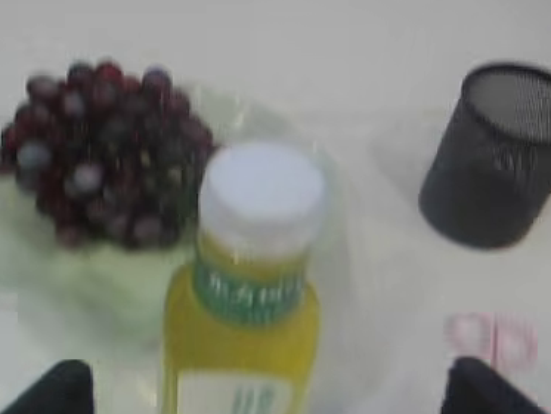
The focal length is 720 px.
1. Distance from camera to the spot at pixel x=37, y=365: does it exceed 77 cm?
nope
